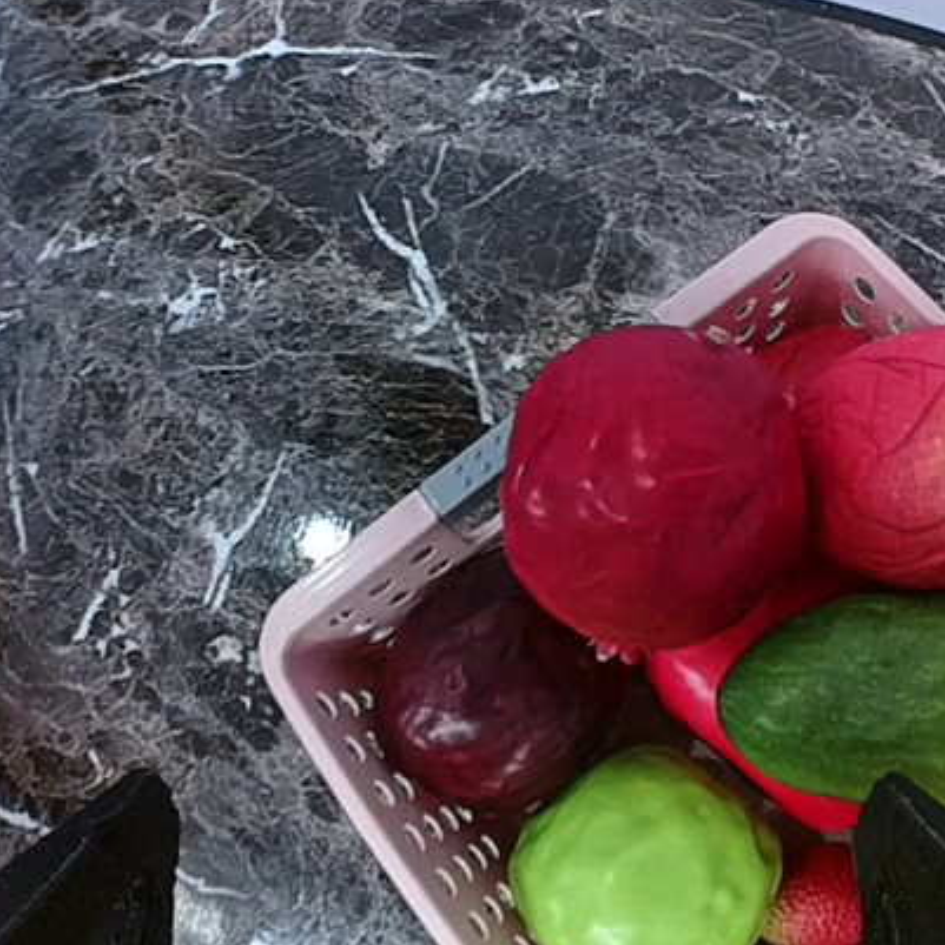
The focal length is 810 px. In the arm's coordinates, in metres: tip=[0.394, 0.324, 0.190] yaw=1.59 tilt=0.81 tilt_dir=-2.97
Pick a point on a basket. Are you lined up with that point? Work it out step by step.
Basket: at (811, 267)
Where the gripper would land if lowered straight down: (591, 762)
Error right in the image ~ 0.072 m
Error up in the image ~ 0.138 m
Image right, in the arm's axes = (cos(yaw), sin(yaw)) = (cos(1.59), sin(1.59)) = (-0.019, 1.000)
Image up, in the arm's axes = (-sin(yaw), cos(yaw)) = (-1.000, -0.019)
Move = error right * image right + error up * image up = 0.072 * (-0.019, 1.000) + 0.138 * (-1.000, -0.019) = (-0.139, 0.069) m
Goal = tip + move = (0.394, 0.324) + (-0.139, 0.069) = (0.255, 0.393) m
Length of the move = sqrt((-0.139)**2 + 0.069**2) = 0.155 m
Lined up (within 0.02 m)? 0.155 >= 0.02, so no
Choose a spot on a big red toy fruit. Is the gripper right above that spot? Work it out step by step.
Big red toy fruit: at (927, 437)
Where the gripper would land if lowered straight down: (591, 762)
Error right in the image ~ 0.078 m
Error up in the image ~ 0.067 m
Image right, in the arm's axes = (cos(yaw), sin(yaw)) = (cos(1.59), sin(1.59)) = (-0.019, 1.000)
Image up, in the arm's axes = (-sin(yaw), cos(yaw)) = (-1.000, -0.019)
Move = error right * image right + error up * image up = 0.078 * (-0.019, 1.000) + 0.067 * (-1.000, -0.019) = (-0.068, 0.077) m
Goal = tip + move = (0.394, 0.324) + (-0.068, 0.077) = (0.326, 0.401) m
Length of the move = sqrt((-0.068)**2 + 0.077**2) = 0.103 m
Lined up (within 0.02 m)? 0.103 >= 0.02, so no
